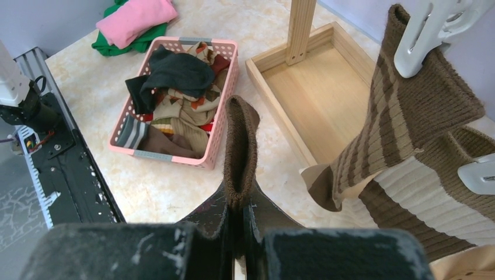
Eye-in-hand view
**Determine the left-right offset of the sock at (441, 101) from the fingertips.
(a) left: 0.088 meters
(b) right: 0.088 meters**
b

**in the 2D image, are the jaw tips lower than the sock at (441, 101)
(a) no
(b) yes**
b

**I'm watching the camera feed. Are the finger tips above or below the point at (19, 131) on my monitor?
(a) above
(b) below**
b

